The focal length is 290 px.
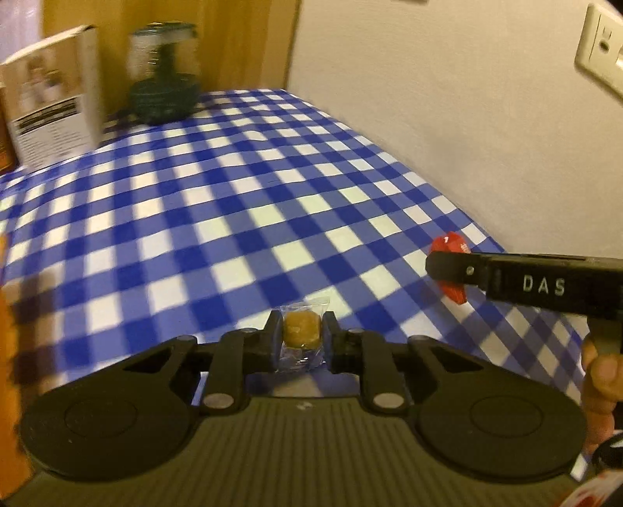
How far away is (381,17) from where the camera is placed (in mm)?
336

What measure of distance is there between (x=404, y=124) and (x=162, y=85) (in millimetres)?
374

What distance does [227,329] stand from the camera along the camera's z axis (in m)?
0.193

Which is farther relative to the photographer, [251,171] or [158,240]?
[251,171]

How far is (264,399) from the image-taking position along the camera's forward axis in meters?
0.061

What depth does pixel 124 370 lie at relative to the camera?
0.065 meters

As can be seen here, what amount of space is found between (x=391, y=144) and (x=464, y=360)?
411 mm

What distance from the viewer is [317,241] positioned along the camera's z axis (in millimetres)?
268

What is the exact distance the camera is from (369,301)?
8.96 inches

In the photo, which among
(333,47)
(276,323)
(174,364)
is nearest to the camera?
(174,364)

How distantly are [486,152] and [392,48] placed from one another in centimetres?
21.1

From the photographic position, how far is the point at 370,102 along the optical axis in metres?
0.429

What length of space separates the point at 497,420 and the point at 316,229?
24.2 centimetres

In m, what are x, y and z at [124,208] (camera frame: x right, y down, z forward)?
(-0.187, -0.041, 0.261)

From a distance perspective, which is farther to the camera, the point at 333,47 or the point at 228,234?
the point at 333,47

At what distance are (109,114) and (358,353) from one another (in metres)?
0.575

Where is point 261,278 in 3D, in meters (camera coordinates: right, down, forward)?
(-0.033, 0.025, 0.229)

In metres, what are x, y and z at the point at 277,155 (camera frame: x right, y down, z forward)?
(-0.034, -0.121, 0.370)

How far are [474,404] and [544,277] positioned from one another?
7.4 centimetres

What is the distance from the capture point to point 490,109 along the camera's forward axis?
0.267 metres

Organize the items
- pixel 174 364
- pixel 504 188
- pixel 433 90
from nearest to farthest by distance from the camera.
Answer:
pixel 174 364 → pixel 504 188 → pixel 433 90

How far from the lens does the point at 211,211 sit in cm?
27.7
